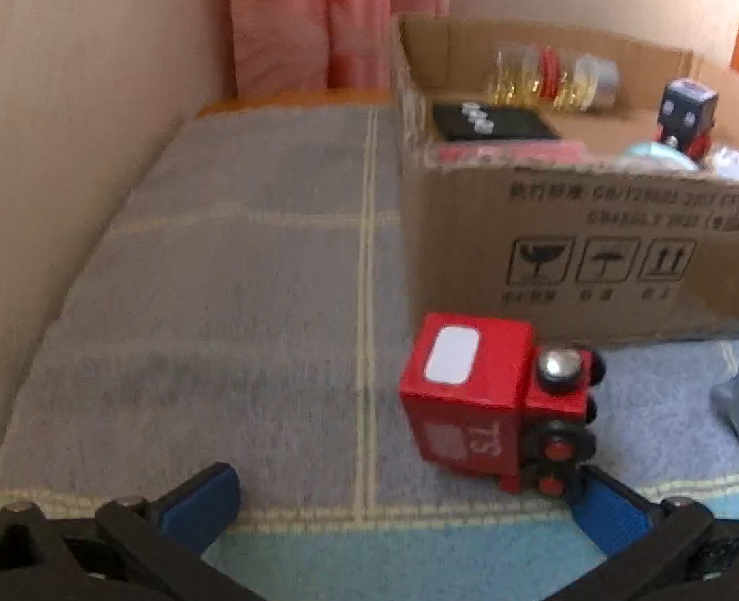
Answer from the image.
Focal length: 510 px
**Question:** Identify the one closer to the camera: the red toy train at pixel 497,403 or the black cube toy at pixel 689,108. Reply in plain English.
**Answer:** The red toy train is closer to the camera.

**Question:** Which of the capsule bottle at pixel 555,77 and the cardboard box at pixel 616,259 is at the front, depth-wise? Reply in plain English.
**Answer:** Closer: the cardboard box

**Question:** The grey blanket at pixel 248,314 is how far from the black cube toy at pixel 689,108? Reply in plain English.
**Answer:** Looks like 27.5cm.

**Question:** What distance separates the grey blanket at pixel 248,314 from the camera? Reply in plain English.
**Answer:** The grey blanket at pixel 248,314 sits about 19.7cm away.

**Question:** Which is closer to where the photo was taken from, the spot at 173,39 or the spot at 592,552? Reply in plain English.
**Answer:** That's the spot at 592,552.

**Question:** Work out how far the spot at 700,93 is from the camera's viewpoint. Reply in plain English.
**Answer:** Close to 24.8cm.

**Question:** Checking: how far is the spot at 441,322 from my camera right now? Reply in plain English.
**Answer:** Roughly 13.1cm.

